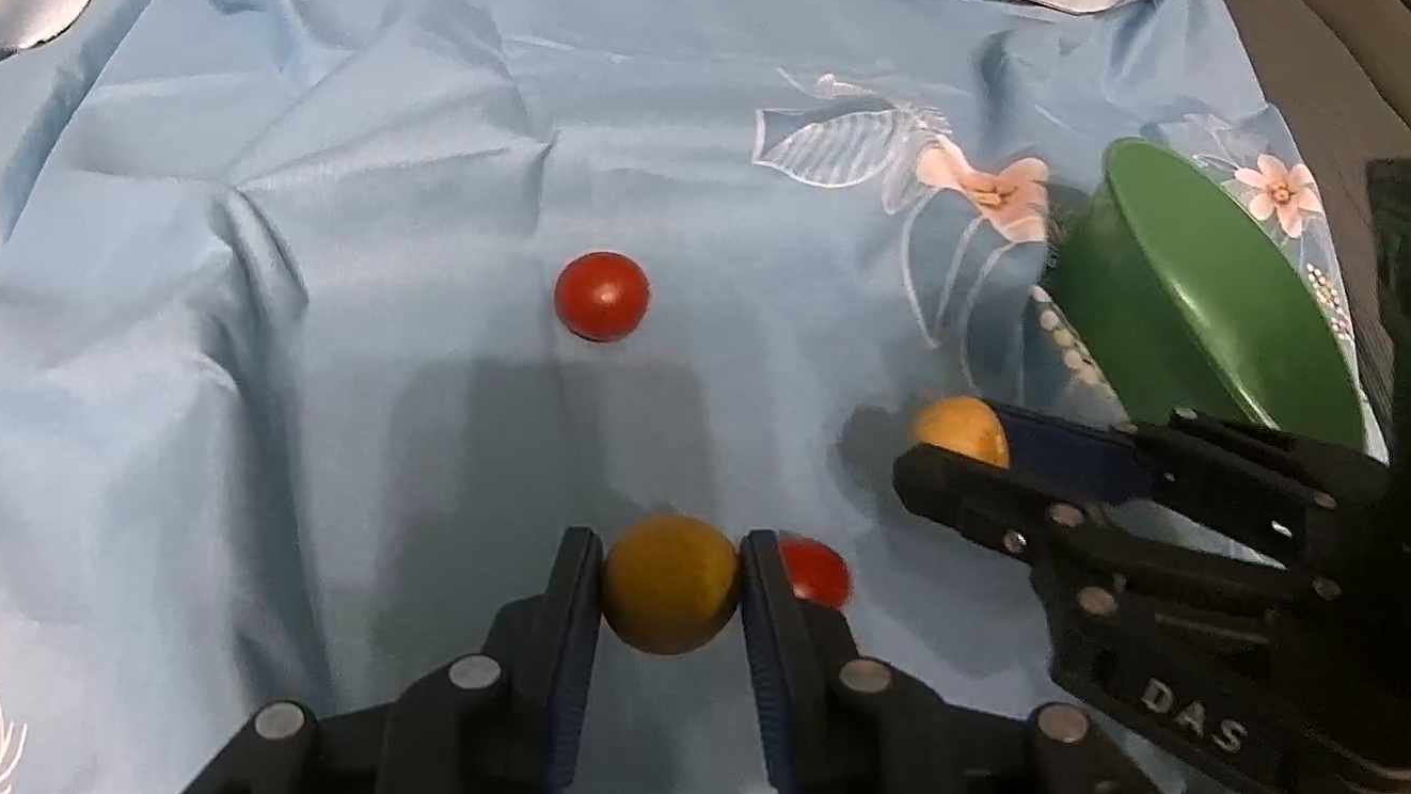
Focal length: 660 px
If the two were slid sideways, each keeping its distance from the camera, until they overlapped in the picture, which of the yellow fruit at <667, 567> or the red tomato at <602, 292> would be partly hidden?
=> the red tomato
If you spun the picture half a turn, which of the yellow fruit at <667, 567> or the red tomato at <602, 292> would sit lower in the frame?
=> the red tomato
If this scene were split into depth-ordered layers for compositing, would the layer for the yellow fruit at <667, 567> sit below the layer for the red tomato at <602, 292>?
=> no
